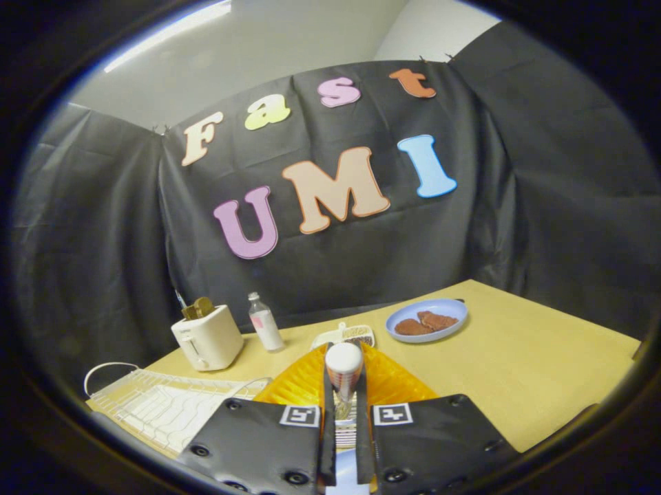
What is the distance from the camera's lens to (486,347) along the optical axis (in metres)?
0.28

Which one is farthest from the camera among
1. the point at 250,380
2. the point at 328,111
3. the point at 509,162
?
the point at 328,111

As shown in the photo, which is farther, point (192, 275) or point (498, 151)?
point (192, 275)

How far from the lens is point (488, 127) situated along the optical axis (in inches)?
25.95

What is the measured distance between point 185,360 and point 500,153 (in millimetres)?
1480

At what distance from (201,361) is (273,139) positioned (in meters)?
1.00

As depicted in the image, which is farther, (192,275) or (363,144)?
(192,275)

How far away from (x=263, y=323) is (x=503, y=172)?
1036 millimetres

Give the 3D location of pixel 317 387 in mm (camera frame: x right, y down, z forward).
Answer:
(-7, 67, 77)

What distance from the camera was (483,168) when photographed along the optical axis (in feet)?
2.24

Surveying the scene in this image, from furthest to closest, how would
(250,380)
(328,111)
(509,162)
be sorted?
(328,111) → (509,162) → (250,380)

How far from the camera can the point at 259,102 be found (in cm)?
89.7

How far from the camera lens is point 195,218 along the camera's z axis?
925 millimetres

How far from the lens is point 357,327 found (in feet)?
1.77

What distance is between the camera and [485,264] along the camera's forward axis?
69.1 centimetres

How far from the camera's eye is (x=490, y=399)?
165 millimetres

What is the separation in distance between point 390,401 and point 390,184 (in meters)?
0.85

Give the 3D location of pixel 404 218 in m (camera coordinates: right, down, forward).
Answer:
(0.272, -0.124, 0.797)

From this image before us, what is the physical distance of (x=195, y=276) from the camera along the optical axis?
936 millimetres

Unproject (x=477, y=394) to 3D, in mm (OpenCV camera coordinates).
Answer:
(193, 227, 187)

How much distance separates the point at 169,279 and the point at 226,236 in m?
0.41

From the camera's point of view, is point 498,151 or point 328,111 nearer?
point 498,151

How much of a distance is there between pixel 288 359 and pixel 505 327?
19.38 inches
